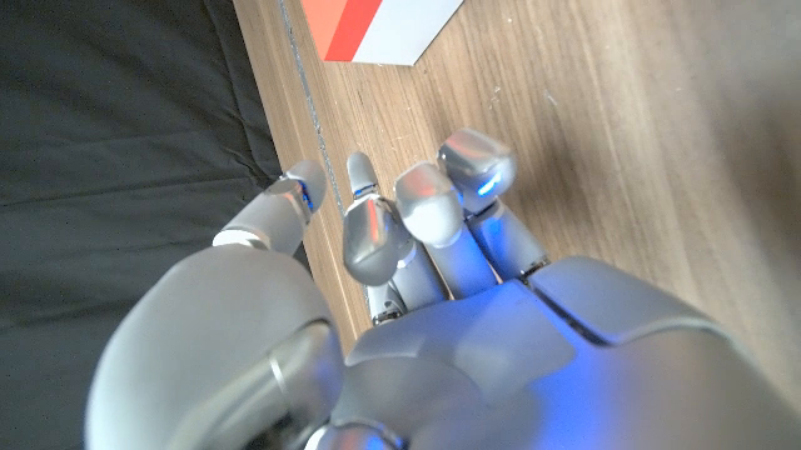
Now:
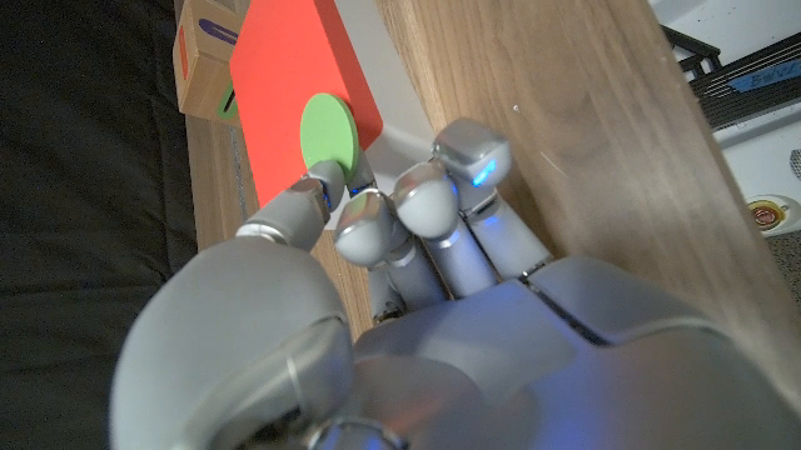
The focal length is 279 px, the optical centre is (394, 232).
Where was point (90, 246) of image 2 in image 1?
[190, 145]
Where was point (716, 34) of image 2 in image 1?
out of view
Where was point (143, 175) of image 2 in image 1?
[212, 73]
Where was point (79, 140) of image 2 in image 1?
[153, 43]
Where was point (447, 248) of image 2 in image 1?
moved
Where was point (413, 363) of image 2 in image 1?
moved
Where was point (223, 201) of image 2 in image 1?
[284, 81]
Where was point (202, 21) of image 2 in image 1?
out of view
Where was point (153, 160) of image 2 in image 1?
[217, 56]
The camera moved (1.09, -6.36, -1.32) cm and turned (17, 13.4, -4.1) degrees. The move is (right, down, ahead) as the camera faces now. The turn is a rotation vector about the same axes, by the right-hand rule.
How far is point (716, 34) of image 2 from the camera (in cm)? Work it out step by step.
Same point in image 1: out of view, so can't triangulate
Depth: about 46.9 cm
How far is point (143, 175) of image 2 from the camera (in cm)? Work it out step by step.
Same point in image 1: (212, 73)
Lens distortion: small, but non-square pixels can throw off triangulation
Depth: about 57.8 cm
